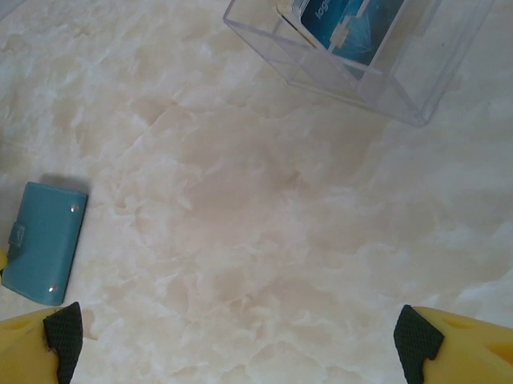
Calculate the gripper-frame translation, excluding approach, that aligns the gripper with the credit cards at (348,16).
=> 58 mm to the right, 79 mm up
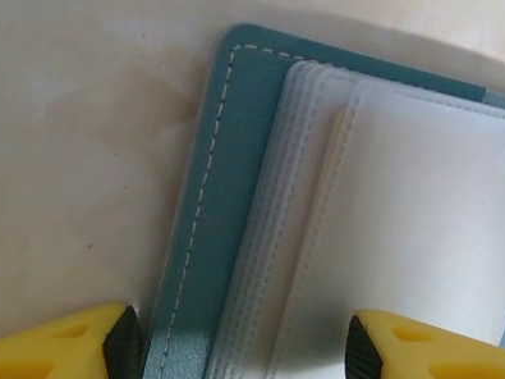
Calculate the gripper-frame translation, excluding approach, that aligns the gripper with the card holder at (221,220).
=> 4 mm to the left, 21 mm up
